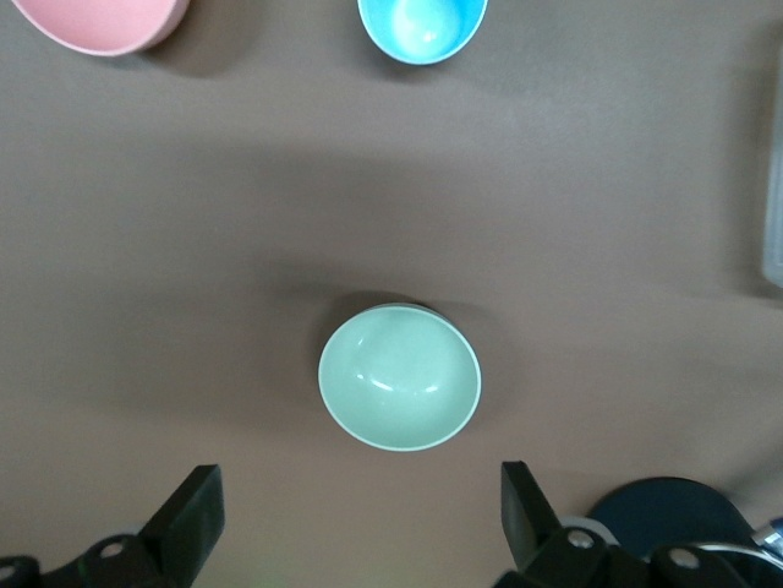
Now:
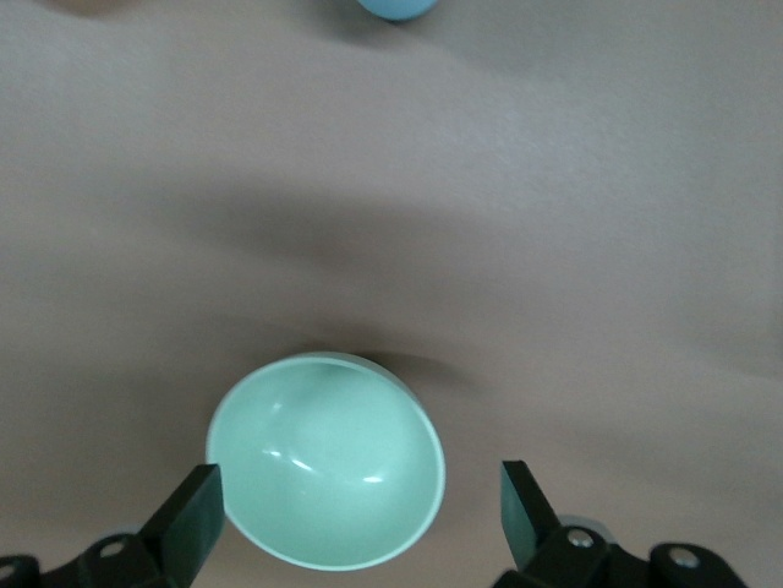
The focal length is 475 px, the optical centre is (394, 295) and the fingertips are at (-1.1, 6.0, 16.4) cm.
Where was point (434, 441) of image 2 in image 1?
[474, 357]
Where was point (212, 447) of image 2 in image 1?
[320, 377]
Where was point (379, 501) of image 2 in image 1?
[436, 404]
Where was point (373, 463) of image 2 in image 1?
[430, 379]
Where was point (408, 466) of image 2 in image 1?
[454, 379]
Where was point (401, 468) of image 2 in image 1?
[450, 381]
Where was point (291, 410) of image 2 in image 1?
[370, 347]
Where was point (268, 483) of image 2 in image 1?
[358, 398]
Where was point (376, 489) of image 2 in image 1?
[432, 396]
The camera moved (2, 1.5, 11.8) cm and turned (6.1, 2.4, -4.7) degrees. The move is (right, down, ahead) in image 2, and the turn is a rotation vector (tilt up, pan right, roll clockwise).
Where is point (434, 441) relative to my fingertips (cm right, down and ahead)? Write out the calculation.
In image 1: (474, 357)
Lens distortion: small
With the camera's turn undone = (474, 357) rotated by (-6.1, -2.4, 4.7) degrees = (448, 414)
Parallax in y = 414 - 441 = -27 px
Pixels from centre = 414 - 295 = 119 px
Depth = (focal length * move down - pixels from centre * move ahead) / parallax = (475 * 1.5 - 119 * 11.8) / (-27) = (712.5 - 1404.2) / (-27) = -691.7 / (-27) = 25.6 cm
Right of the camera = (x - centre x) * depth / focal length = (434 - 394) * 25.6 / 475 = 2.2 cm
Down from the camera = (y - centre y) * depth / focal length = (441 - 295) * 25.6 / 475 = 7.9 cm
From the fingertips = (right, down, depth) - fingertips = (2.2, 7.9, 25.6) - (-1.1, 6.0, 16.4) = (3.3, 1.9, 9.2) cm
Between the fingers? no
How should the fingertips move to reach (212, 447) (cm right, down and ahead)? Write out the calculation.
In image 1: (320, 377)
Lens distortion: small
With the camera's turn undone = (320, 377) rotated by (-6.1, -2.4, 4.7) degrees = (289, 424)
Parallax in x = 289 - 212 = 77 px
Pixels from centre = 289 - 394 = -105 px
Depth = (focal length * move right - pixels from centre * move ahead) / parallax = (475 * 2 - (-105) * 11.8) / 77 = (950 - (-1239)) / 77 = 2189 / 77 = 28.4 cm
Right of the camera = (x - centre x) * depth / focal length = (212 - 394) * 28.4 / 475 = -10.9 cm
Down from the camera = (y - centre y) * depth / focal length = (447 - 295) * 28.4 / 475 = 9.1 cm
From the fingertips = (right, down, depth) - fingertips = (-10.9, 9.1, 28.4) - (-1.1, 6.0, 16.4) = (-9.8, 3.1, 12.0) cm
Between the fingers? no
